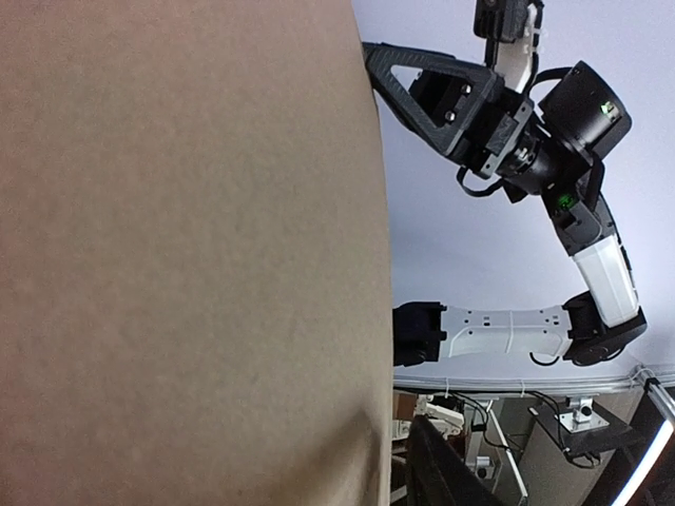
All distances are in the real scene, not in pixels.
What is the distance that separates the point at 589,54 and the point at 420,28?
337mm

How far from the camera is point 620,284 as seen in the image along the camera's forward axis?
1.073 feet

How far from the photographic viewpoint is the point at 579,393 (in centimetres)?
67.9

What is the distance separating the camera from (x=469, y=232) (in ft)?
2.121

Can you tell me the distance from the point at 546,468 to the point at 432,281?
3.750 m

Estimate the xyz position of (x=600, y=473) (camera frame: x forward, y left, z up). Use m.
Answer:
(2.238, -2.473, -2.103)

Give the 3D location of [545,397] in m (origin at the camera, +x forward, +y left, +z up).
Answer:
(0.703, -0.502, -0.357)

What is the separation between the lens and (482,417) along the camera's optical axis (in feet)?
2.441

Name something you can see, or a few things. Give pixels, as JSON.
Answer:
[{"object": "cardboard", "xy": [190, 244]}]

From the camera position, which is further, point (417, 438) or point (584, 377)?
point (584, 377)

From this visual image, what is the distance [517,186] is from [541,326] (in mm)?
255

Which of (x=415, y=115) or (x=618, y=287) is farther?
(x=618, y=287)

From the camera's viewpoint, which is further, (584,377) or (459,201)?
(584,377)

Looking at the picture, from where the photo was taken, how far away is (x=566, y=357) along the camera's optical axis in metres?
0.426

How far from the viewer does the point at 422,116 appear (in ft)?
0.685

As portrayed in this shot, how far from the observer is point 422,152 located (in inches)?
24.52

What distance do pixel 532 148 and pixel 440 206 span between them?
40.5 centimetres

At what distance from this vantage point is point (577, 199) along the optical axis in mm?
256
